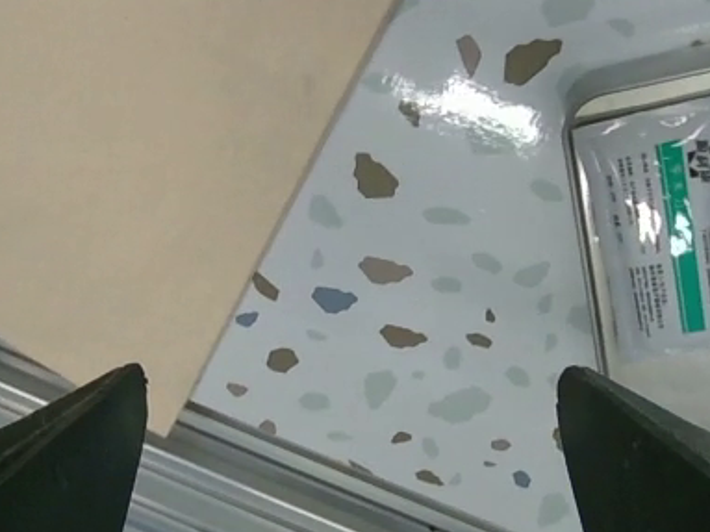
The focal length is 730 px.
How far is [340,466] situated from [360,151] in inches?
6.16

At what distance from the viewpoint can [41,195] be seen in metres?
0.31

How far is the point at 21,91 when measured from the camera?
29.1 cm

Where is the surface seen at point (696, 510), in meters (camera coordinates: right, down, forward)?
(0.042, 0.030, 0.088)

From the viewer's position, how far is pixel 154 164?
29.1 centimetres

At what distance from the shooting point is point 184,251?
12.06 inches

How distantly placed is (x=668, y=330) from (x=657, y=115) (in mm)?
79

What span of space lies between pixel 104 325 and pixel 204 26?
149mm

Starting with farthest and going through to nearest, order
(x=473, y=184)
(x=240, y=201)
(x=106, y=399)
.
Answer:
1. (x=240, y=201)
2. (x=473, y=184)
3. (x=106, y=399)

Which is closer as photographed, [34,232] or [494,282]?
[494,282]

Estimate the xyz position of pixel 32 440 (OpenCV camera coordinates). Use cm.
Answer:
(-4.5, 2.4, 10.0)

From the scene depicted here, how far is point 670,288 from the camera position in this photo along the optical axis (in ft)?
0.84

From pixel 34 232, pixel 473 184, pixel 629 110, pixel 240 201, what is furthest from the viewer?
pixel 34 232

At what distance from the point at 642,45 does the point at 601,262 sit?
7.7 cm

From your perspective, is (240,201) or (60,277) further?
(60,277)

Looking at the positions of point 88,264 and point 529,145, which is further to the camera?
point 88,264

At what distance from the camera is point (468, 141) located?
0.26 m

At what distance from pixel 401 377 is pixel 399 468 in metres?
0.05

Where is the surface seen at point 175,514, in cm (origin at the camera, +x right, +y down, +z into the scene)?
(-9.7, 13.4, 38.7)

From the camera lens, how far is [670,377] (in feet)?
0.91

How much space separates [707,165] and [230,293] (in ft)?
0.62

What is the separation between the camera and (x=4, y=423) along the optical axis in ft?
1.27

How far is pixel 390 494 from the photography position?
34.5cm
